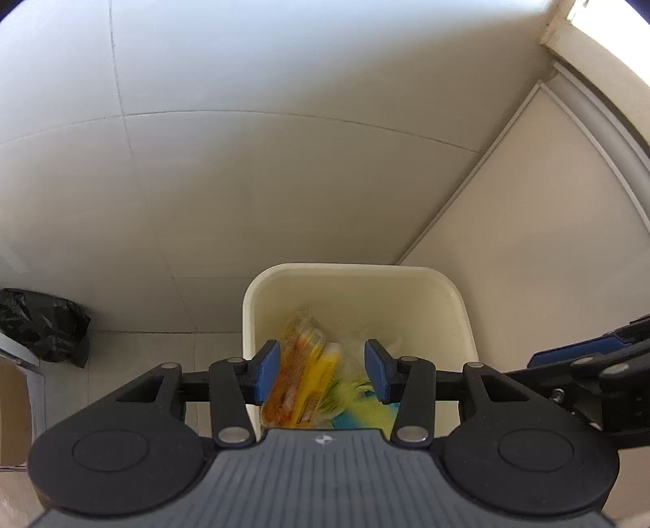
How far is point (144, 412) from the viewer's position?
62mm

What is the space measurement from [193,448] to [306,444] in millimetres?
26

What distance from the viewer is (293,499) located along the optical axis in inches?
1.75

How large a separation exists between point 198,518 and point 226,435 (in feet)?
0.081

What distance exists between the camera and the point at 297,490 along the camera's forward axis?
4.7 cm

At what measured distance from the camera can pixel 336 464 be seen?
0.054 m

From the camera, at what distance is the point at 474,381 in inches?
3.13

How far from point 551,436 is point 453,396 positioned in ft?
0.113

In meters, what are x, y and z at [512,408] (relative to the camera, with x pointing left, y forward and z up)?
(-0.051, 0.064, -0.036)

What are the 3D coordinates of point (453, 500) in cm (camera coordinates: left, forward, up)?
(-2.5, 4.2, -4.3)

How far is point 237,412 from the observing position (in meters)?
0.069

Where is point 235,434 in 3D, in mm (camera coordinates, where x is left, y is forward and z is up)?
(21, 61, -37)

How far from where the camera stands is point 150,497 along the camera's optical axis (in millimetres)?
38

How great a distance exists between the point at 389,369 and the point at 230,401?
0.051m

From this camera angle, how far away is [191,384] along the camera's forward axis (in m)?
0.079

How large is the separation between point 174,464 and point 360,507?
3.8 cm

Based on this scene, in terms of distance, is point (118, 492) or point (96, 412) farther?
point (96, 412)

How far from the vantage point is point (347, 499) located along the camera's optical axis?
1.76 inches

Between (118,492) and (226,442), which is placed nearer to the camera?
(118,492)
